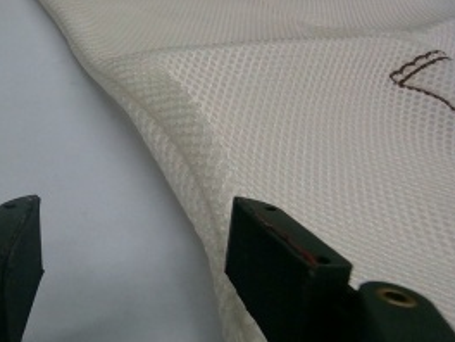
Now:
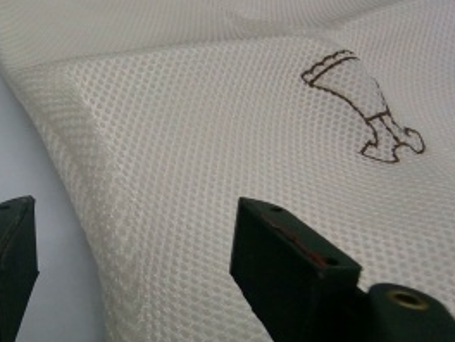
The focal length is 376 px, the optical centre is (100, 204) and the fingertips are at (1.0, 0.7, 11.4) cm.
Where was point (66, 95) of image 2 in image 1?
[162, 80]
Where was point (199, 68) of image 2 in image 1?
[287, 62]
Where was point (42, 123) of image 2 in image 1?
[135, 108]
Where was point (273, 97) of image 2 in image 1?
[361, 95]
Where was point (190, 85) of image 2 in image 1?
[279, 79]
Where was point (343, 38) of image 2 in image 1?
[432, 41]
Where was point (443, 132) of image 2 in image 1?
out of view
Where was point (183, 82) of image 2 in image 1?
[273, 75]
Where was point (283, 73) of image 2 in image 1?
[371, 72]
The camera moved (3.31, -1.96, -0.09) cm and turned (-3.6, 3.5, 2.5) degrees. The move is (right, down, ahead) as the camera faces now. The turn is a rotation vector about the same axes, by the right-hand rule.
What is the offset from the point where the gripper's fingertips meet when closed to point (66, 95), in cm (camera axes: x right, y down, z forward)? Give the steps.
Match in image 1: (162, 80)
Lens distortion: small
Without the rotation = (162, 80) rotated by (3.6, -3.5, -2.5) degrees = (134, 52)
Parallax in x = 134 - 66 = 68 px
Pixels from centre = 134 - 100 = 34 px
Depth = (focal length × move right - pixels from centre × move ahead) / parallax = (376 × 3.31 - 34 × (-0.09)) / 68 = (1244.56 - (-3.06)) / 68 = 1247.62 / 68 = 18.3 cm
Right of the camera = (x - centre x) × depth / focal length = (66 - 100) × 18.3 / 376 = -1.7 cm
Down from the camera = (y - centre y) × depth / focal length = (95 - 204) × 18.3 / 376 = -5.3 cm
Offset = (right, down, depth) - fingertips = (-1.7, -5.3, 18.3) - (1.0, 0.7, 11.4) = (-2.7, -6.0, 6.9) cm
Between the fingers? no
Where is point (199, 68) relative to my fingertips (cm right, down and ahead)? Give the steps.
Match in image 1: (287, 62)
Lens distortion: small
Without the rotation = (287, 62) rotated by (3.6, -3.5, -2.5) degrees = (257, 31)
Parallax in x = 257 - 199 = 58 px
Pixels from centre = 257 - 100 = 157 px
Depth = (focal length × move right - pixels from centre × move ahead) / parallax = (376 × 3.31 - 157 × (-0.09)) / 58 = (1244.56 - (-14.13)) / 58 = 1258.69 / 58 = 21.7 cm
Right of the camera = (x - centre x) × depth / focal length = (199 - 100) × 21.7 / 376 = 5.7 cm
Down from the camera = (y - centre y) × depth / focal length = (68 - 204) × 21.7 / 376 = -7.8 cm
Offset = (right, down, depth) - fingertips = (5.7, -7.8, 21.7) - (1.0, 0.7, 11.4) = (4.7, -8.5, 10.3) cm
Between the fingers? no
